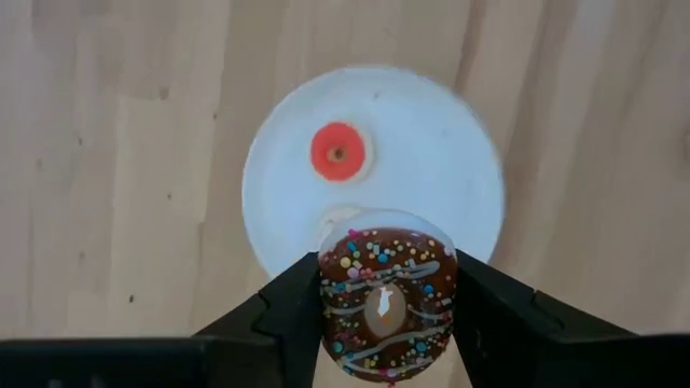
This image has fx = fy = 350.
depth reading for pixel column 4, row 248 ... 13.8 inches.
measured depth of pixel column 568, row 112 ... 9.9 inches.
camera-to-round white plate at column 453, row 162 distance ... 10.3 inches.
